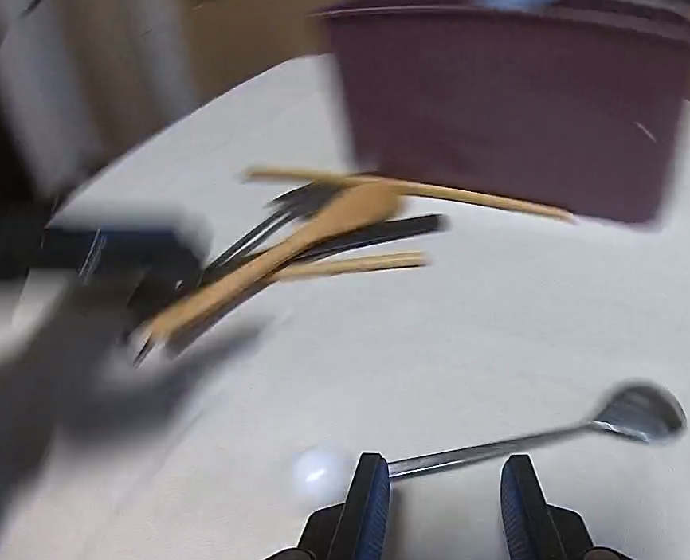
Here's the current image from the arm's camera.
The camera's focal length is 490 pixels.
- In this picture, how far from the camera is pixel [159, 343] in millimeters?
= 211
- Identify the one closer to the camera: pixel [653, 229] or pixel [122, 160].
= pixel [653, 229]
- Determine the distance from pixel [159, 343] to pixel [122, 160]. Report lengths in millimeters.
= 263
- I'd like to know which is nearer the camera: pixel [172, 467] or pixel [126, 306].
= pixel [172, 467]
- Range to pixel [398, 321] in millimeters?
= 190
